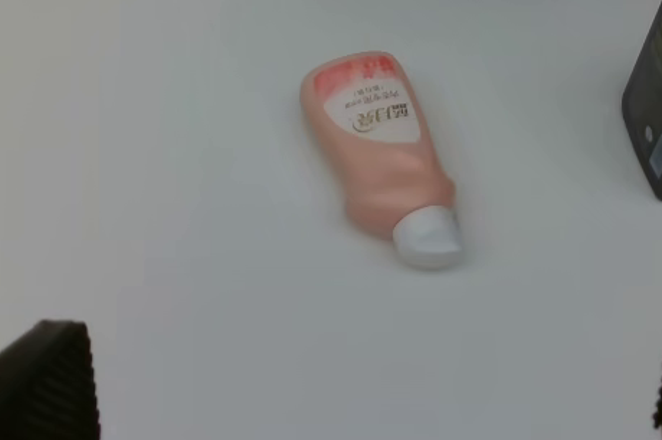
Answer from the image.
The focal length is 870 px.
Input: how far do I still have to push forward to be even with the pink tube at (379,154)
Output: around 26.1 centimetres
